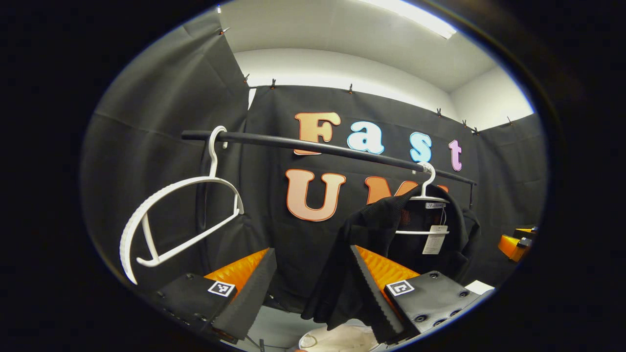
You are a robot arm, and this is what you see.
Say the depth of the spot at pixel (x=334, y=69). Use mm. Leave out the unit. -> 1060
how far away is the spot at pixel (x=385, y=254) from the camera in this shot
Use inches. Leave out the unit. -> 12.1
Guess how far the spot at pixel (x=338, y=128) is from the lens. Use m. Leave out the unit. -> 0.960
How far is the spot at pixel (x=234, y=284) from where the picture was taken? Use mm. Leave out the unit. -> 70
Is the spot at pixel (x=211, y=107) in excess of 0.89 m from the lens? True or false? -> false
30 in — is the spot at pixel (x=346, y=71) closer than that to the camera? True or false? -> false
